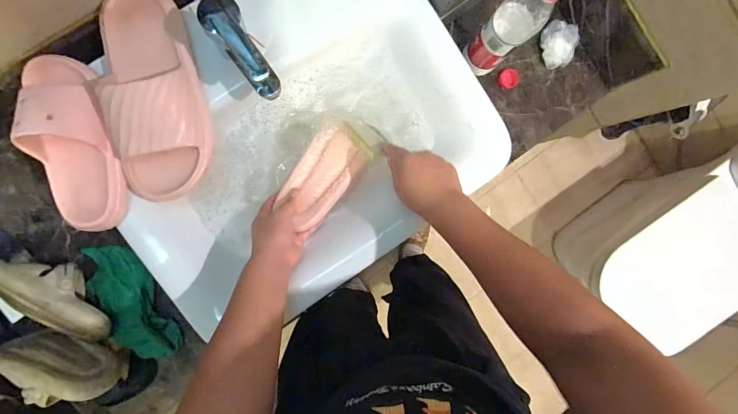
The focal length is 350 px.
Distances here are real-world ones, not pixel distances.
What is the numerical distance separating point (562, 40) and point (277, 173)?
0.546m

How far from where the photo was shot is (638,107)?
660 millimetres

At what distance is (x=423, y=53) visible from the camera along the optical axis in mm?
543

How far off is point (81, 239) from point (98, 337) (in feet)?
0.553

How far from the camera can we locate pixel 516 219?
1.298m

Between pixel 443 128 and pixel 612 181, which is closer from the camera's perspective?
pixel 443 128

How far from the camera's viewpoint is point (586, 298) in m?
0.319

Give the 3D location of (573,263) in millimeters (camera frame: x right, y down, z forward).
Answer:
(702, 193, 1208)

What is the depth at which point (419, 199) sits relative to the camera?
1.481 feet

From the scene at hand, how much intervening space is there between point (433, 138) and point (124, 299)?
534mm

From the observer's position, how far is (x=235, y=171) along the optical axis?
0.543 metres

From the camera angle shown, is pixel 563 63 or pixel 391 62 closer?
pixel 391 62

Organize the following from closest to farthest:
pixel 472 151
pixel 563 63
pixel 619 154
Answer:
pixel 472 151 < pixel 563 63 < pixel 619 154

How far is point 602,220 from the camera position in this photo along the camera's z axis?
1274 mm

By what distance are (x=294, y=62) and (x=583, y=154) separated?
1217mm

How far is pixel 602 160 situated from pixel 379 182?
120.8 cm

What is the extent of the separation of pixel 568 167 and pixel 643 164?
29.7cm

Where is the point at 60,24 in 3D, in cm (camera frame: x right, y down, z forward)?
(-39.7, -23.5, 45.4)

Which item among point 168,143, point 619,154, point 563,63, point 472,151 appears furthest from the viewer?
point 619,154

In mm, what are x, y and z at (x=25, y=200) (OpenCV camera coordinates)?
(-537, -10, 551)

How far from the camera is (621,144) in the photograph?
135.1 cm

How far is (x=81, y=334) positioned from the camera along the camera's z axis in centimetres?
47.8

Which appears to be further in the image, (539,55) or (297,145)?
(539,55)
